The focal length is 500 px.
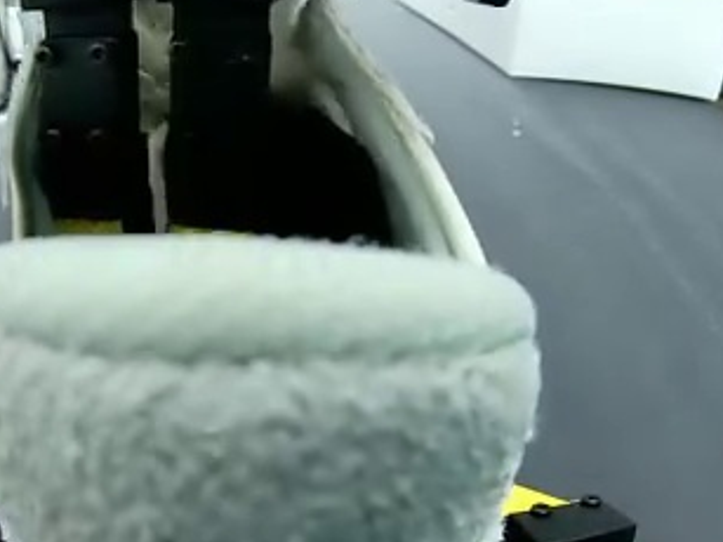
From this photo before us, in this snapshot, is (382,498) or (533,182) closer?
(382,498)

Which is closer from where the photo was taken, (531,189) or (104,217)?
(104,217)

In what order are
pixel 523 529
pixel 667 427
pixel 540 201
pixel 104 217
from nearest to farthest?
pixel 523 529, pixel 104 217, pixel 667 427, pixel 540 201

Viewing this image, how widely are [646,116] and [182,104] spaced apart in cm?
41.7

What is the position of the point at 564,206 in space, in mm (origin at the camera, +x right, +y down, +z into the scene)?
(106, -34, 244)

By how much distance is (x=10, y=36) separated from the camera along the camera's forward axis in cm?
159.7

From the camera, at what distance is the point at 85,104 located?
3.76 inches

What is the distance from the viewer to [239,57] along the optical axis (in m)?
0.094

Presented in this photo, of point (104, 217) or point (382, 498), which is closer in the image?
point (382, 498)

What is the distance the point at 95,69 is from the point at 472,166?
0.212m

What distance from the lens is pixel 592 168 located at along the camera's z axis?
281 millimetres

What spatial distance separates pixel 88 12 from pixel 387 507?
0.351ft

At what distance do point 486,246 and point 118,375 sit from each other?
19.0 centimetres

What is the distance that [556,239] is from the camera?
0.727ft

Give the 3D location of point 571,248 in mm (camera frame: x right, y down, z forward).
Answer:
(98, -11, 217)

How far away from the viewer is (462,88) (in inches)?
14.41

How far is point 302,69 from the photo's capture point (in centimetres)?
11.4

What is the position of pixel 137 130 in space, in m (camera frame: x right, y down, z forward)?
(-0.050, -0.033, 0.102)

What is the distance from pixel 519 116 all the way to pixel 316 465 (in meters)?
0.336

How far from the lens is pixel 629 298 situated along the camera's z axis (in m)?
0.194

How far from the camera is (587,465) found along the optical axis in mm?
135

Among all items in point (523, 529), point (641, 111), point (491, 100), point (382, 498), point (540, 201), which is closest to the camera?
point (382, 498)

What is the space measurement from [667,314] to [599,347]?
4.9 centimetres
